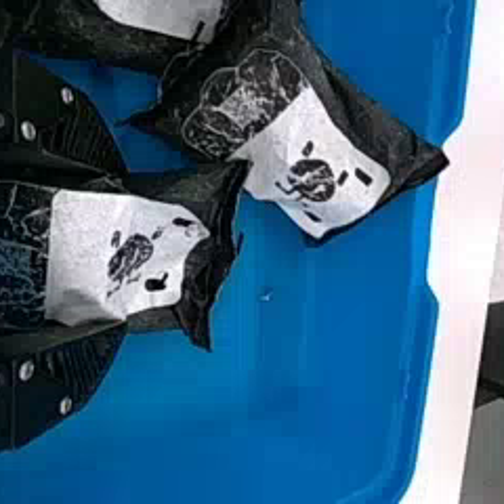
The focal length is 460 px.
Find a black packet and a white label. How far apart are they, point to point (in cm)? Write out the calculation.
Black packet: pixel (259, 103), depth ~ 18.4 cm
White label: pixel (127, 238), depth ~ 17.6 cm
Gap across the image ~ 7.5 cm
Depth gap = 18.4 - 17.6 = 0.8 cm
Total distance = sqrt(gap across the image**2 + depth gap**2) = sqrt(7.5**2 + 0.8**2) = 7.5 cm
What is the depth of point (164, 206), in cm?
18.2
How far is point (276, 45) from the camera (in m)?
0.17
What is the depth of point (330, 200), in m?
0.21
